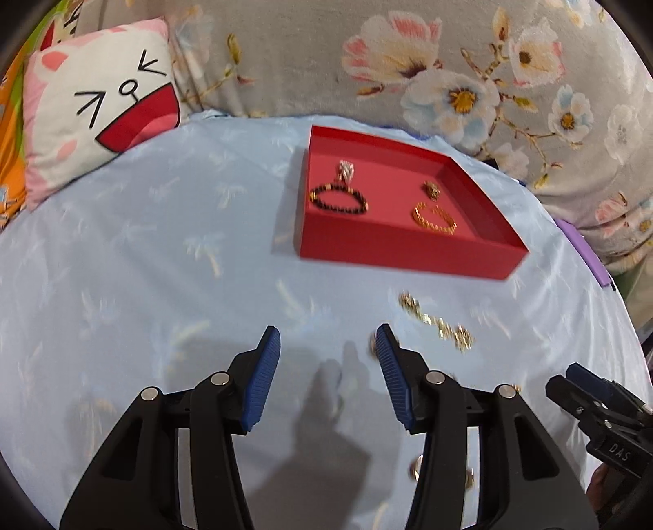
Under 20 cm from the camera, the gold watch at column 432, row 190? no
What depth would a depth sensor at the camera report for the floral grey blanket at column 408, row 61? The camera is 34.2 cm from the floral grey blanket at column 408, row 61.
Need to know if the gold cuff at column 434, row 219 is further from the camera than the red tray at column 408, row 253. yes
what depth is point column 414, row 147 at It's 35.7 cm away.
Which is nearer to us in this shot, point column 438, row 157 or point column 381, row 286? Point column 381, row 286 is closer to the camera.
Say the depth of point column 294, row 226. I'd say 23.5 cm.
